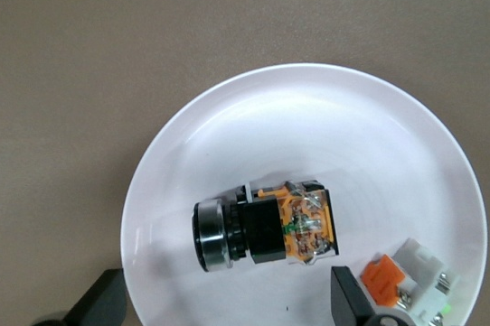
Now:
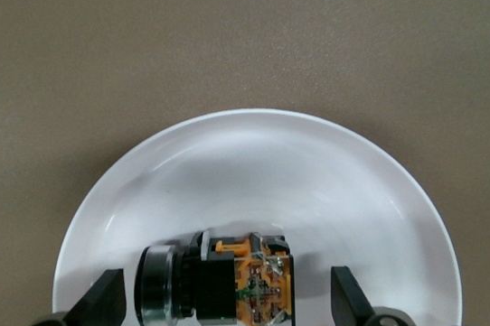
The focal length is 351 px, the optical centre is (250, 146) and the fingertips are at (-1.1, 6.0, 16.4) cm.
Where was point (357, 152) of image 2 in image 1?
[373, 94]
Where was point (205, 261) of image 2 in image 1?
[251, 203]
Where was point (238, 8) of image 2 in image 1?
out of view
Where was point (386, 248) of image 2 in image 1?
[410, 180]
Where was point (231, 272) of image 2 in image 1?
[275, 211]
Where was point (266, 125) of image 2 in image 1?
[285, 81]
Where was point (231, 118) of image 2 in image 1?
[255, 78]
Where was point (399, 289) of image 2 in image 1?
[425, 216]
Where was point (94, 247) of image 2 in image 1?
[150, 214]
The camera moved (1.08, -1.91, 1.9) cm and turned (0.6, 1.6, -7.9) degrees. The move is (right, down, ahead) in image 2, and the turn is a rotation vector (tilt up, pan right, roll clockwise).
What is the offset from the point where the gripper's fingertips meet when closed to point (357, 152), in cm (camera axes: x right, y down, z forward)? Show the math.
Same point in image 1: (373, 94)
Lens distortion: small
With the camera's turn undone = (373, 94) rotated by (-0.6, -1.6, 7.9) degrees = (368, 115)
Disparity in y = 115 - 152 = -37 px
Pixels from centre = 115 - 146 = -31 px
Depth = (focal length · move down - pixels from centre · move ahead) / disparity = (351 · (-1.91) - (-31) · 1.9) / (-37) = (-670.41 - (-58.9)) / (-37) = -611.51 / (-37) = 16.5 cm
Right of the camera = (x - centre x) · depth / focal length = (357 - 250) · 16.5 / 351 = 5.0 cm
Down from the camera = (y - centre y) · depth / focal length = (152 - 146) · 16.5 / 351 = 0.3 cm
Offset = (right, down, depth) - fingertips = (5.0, 0.3, 16.5) - (-1.1, 6.0, 16.4) = (6.1, -5.7, 0.1) cm
Would the fingertips close on that exact spot? no
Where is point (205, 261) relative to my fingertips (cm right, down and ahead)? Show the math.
Same point in image 1: (251, 203)
Lens distortion: small
With the camera's turn undone = (251, 203) rotated by (-0.6, -1.6, 7.9) degrees = (233, 206)
Disparity in y = 206 - 261 = -55 px
Pixels from centre = 206 - 146 = 60 px
Depth = (focal length · move down - pixels from centre · move ahead) / disparity = (351 · (-1.91) - 60 · 1.9) / (-55) = (-670.41 - 114) / (-55) = -784.41 / (-55) = 14.3 cm
Right of the camera = (x - centre x) · depth / focal length = (205 - 250) · 14.3 / 351 = -1.8 cm
Down from the camera = (y - centre y) · depth / focal length = (261 - 146) · 14.3 / 351 = 4.7 cm
Offset = (right, down, depth) - fingertips = (-1.8, 4.7, 14.3) - (-1.1, 6.0, 16.4) = (-0.7, -1.3, -2.1) cm
Would the fingertips close on that exact spot? maybe
